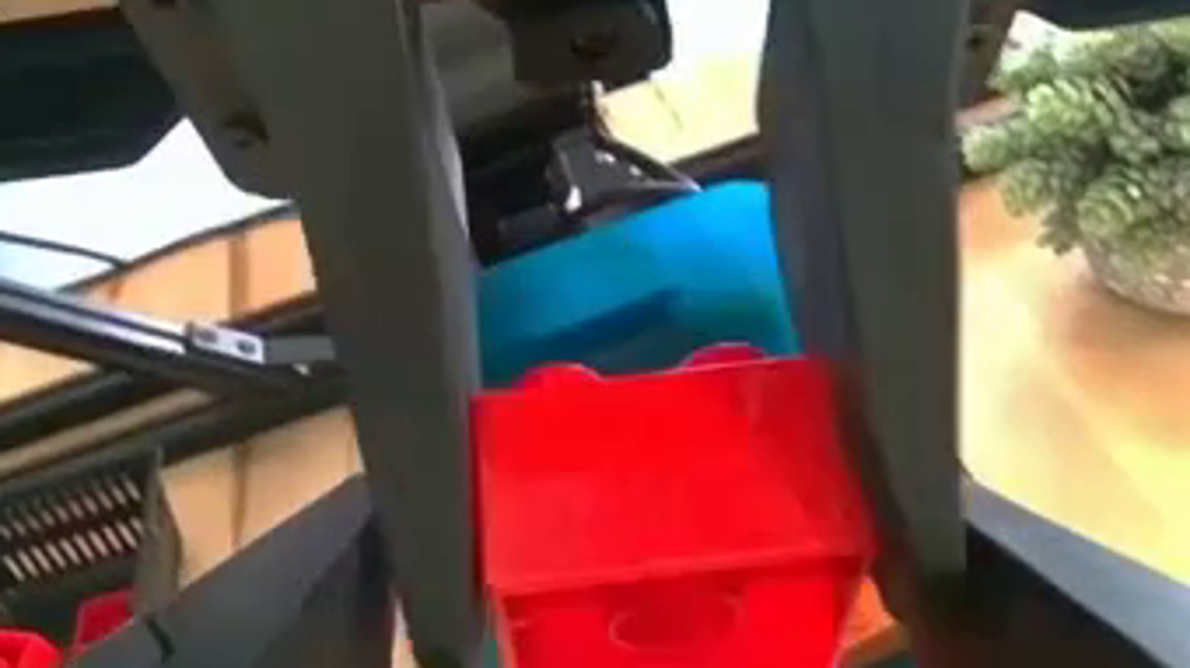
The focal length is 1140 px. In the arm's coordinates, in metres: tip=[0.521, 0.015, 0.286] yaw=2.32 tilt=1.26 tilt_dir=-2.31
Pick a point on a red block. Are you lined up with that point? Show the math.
Red block: pixel (670, 547)
Where the gripper would land, going straight down: below the image
Error right in the image ≈ 0.001 m
Error up in the image ≈ -0.009 m (measured in the arm's xy plane; from this camera angle, the point appears above the landing spot)
Image right, in the arm's axes = (cos(yaw), sin(yaw)) = (cos(2.32), sin(2.32)) = (-0.681, 0.732)
Image up, in the arm's axes = (-sin(yaw), cos(yaw)) = (-0.732, -0.681)
Move = error right × image right + error up × image up = 0.001 × (-0.681, 0.732) + (-0.009) × (-0.732, -0.681) = (0.006, 0.007) m
Target = tip + move = (0.521, 0.015) + (0.006, 0.007) = (0.527, 0.022) m
Distance to move = √(0.006² + 0.007²) = 0.009 m
Lined up (within 0.02 m)? 0.009 < 0.02, so yes
